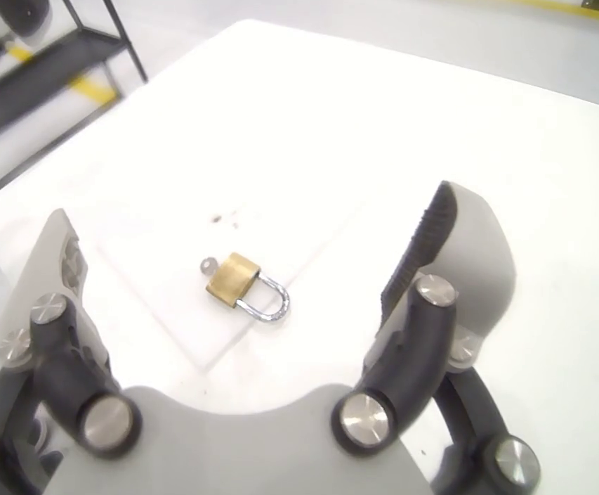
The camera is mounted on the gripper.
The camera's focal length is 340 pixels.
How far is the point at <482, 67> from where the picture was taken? 137.3 cm
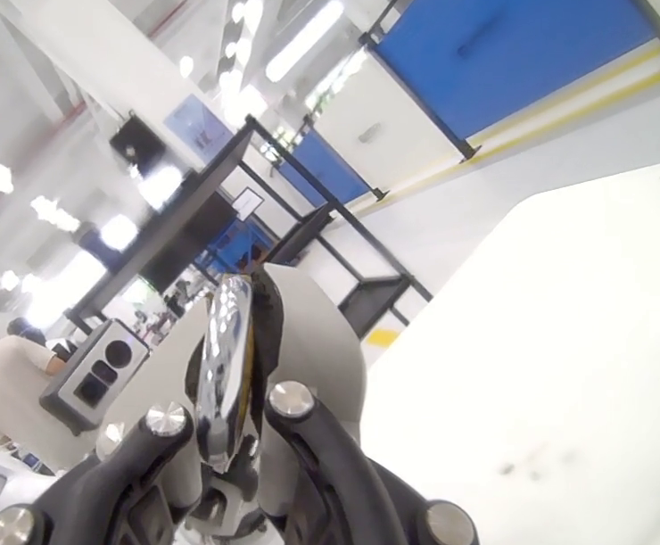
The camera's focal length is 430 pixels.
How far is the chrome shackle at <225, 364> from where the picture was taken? 9.6 cm
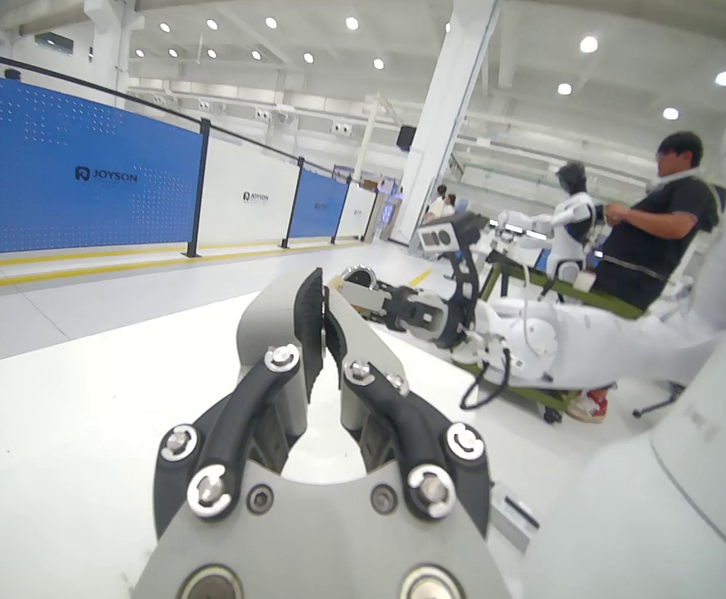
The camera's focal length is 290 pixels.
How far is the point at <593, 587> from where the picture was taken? 19.6 cm
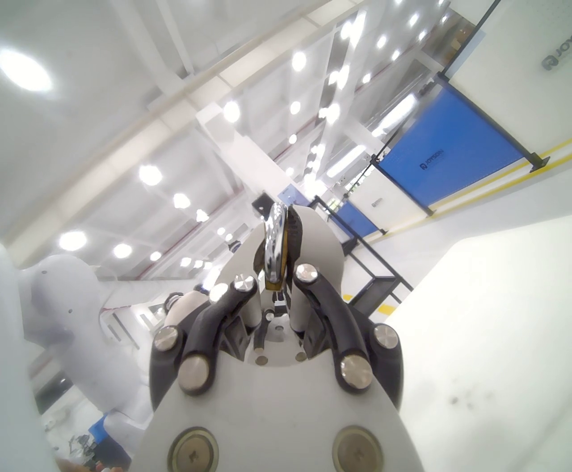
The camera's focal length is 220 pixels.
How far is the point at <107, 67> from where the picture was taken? 240.1 cm
